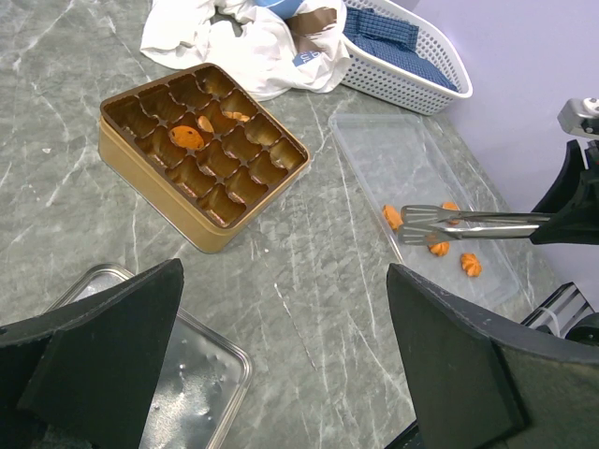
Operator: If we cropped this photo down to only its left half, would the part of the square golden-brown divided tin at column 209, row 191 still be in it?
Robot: yes
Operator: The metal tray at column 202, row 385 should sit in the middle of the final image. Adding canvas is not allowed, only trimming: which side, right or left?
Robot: right
